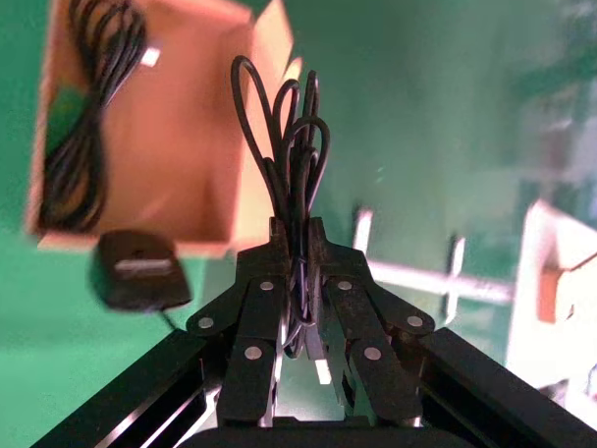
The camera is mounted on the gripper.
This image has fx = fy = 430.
Q: If you stretched a string from the box at <172, 131> straight to pixel <513, 395>, how long would it be?
A) 0.41 m B) 1.06 m C) 0.66 m D) 0.25 m
A: A)
Q: Q: distance between pixel <97, 195> and pixel <392, 370>?
A) 0.36 m B) 0.17 m
A: A)
Q: Depth reading at the box at <172, 131>?
A) 0.43 m B) 0.93 m C) 1.99 m
A: A)
Q: Distance of pixel <77, 336> relative to pixel <572, 258>?
A) 1.03 m B) 1.60 m C) 2.50 m
A: B)
Q: What is the distance between the camera and pixel <513, 395>?
A) 0.08 m B) 0.17 m
A: A)
Q: Please tell me whether pixel <77, 336> or pixel <572, 258> is farther from the camera.
A) pixel <572, 258> B) pixel <77, 336>
A: A)
Q: I need to know which is nearer the camera, pixel <97, 195> or pixel <392, 370>.
A) pixel <97, 195> B) pixel <392, 370>
A: B)
Q: depth of pixel <178, 338>
A) 0.10 m B) 0.17 m
A: A)
